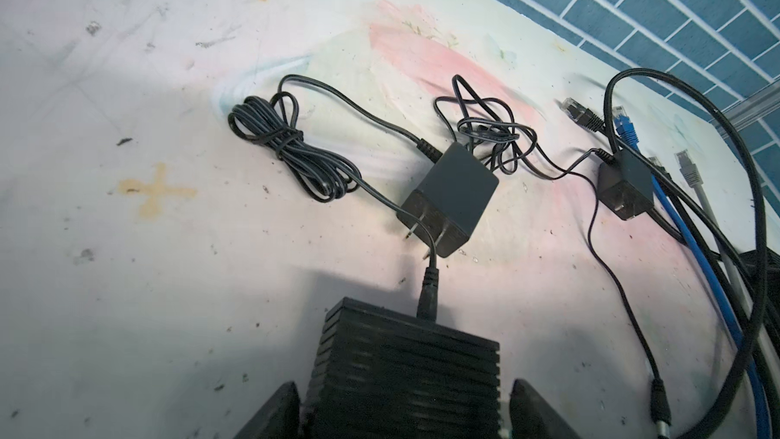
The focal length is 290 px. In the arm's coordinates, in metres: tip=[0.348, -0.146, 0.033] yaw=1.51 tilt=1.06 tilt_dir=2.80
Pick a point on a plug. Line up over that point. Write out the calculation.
Plug: at (450, 197)
Spot straight below the gripper: (400, 394)
Gap right in the image: about 0.027 m
Gap up in the image: about 0.080 m
Image right, in the arm's axes = (cos(yaw), sin(yaw)) = (cos(1.51), sin(1.51)) = (0.061, 0.998)
Image up, in the arm's axes = (-sin(yaw), cos(yaw)) = (-0.998, 0.061)
Move = gap right * image right + gap up * image up = 0.027 * (0.061, 0.998) + 0.080 * (-0.998, 0.061) = (-0.078, 0.032) m
Goal = tip + move = (0.348, -0.146) + (-0.078, 0.032) = (0.270, -0.114) m
Length of the move = sqrt((-0.078)^2 + 0.032^2) = 0.084 m
Lined up already (within 0.02 m)? 0.084 >= 0.02, so no
